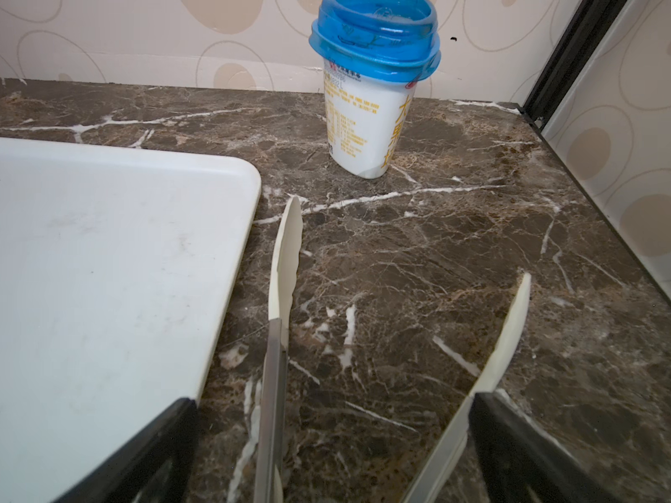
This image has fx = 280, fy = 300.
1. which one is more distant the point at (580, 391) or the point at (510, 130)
The point at (510, 130)
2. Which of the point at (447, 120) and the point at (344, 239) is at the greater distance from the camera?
The point at (447, 120)
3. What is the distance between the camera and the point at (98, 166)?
Approximately 24.8 cm
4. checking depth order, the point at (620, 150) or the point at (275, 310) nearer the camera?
The point at (275, 310)
